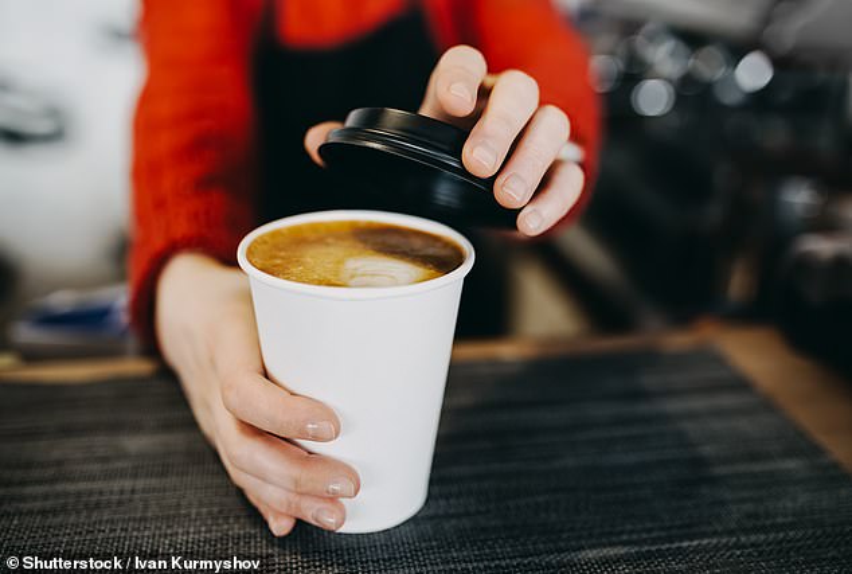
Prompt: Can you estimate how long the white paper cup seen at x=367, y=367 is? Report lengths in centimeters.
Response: That's around 12.3 centimeters.

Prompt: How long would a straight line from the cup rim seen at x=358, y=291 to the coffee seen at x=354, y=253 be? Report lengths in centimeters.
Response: Approximately 5.7 centimeters.

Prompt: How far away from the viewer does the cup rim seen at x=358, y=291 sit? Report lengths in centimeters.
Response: The camera is 31.9 centimeters from the cup rim seen at x=358, y=291.

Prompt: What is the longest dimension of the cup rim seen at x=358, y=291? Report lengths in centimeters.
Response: That's around 8.8 centimeters.

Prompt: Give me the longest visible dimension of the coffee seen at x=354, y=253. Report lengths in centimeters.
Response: I'd guess 9.0 centimeters.

